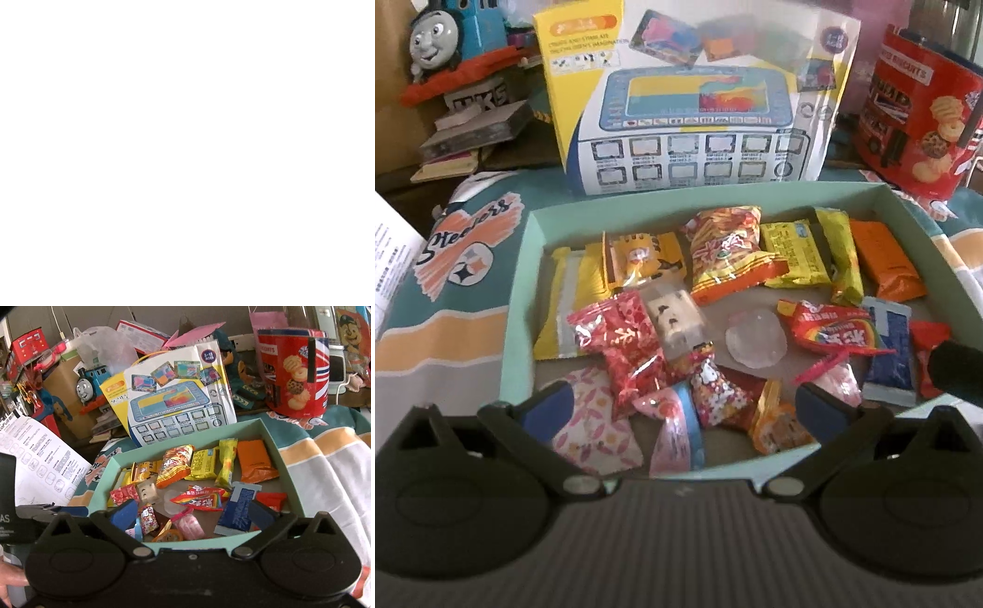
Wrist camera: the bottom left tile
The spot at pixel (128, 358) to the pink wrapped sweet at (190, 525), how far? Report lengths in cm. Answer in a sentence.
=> distance from the spot at pixel (128, 358) to the pink wrapped sweet at (190, 525) is roughly 68.2 cm
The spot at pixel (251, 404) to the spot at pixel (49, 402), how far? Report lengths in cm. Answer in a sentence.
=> distance from the spot at pixel (251, 404) to the spot at pixel (49, 402) is roughly 92.3 cm
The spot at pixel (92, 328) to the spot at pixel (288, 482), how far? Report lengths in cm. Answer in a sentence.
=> distance from the spot at pixel (92, 328) to the spot at pixel (288, 482) is roughly 83.6 cm
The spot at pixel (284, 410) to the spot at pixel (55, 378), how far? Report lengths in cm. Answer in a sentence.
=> distance from the spot at pixel (284, 410) to the spot at pixel (55, 378) is roughly 91.3 cm
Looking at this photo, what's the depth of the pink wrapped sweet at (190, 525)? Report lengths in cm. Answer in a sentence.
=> From the viewpoint of this photo, the pink wrapped sweet at (190, 525) is 24.0 cm away.
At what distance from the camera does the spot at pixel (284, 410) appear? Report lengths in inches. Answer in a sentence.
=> Measured from the camera, the spot at pixel (284, 410) is 15.1 in away.
